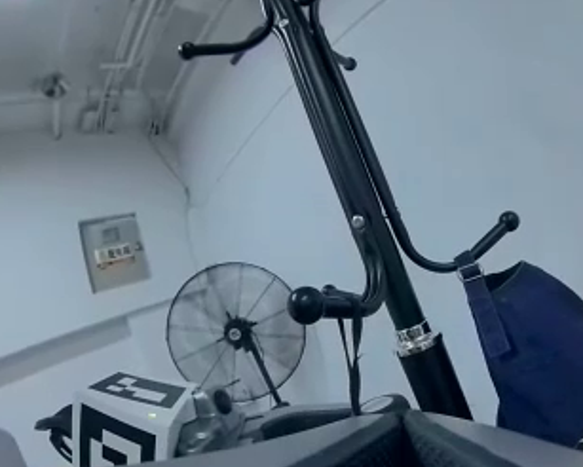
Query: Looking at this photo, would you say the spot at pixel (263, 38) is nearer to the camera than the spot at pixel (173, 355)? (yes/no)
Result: Yes.
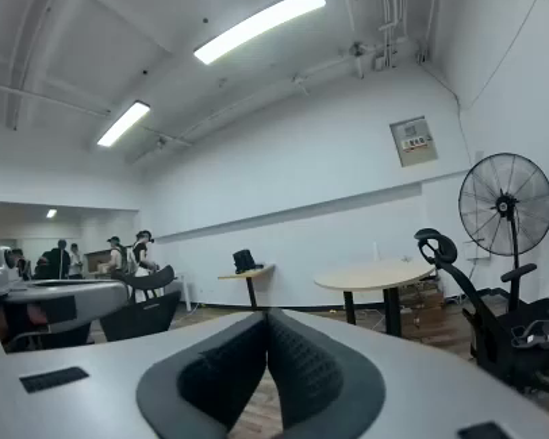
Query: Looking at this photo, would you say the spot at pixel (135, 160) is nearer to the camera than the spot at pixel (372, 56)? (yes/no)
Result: No.
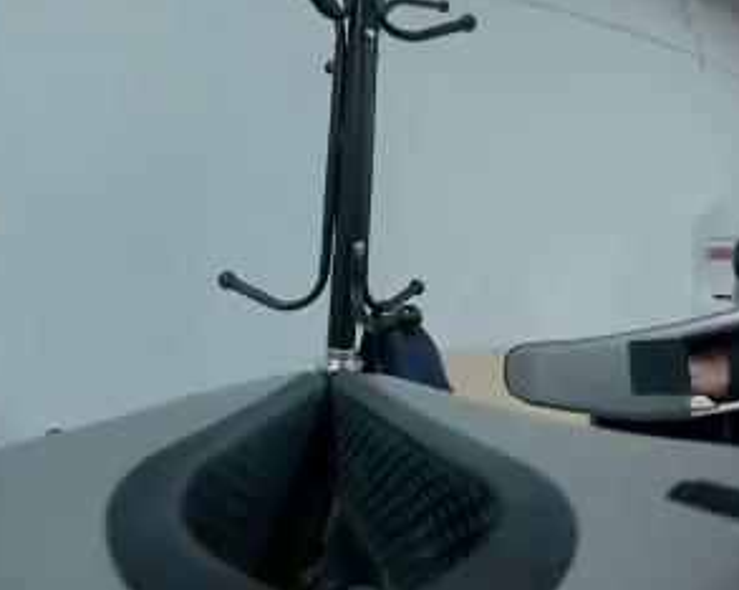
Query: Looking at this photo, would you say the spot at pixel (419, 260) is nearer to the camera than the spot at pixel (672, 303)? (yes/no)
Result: Yes.
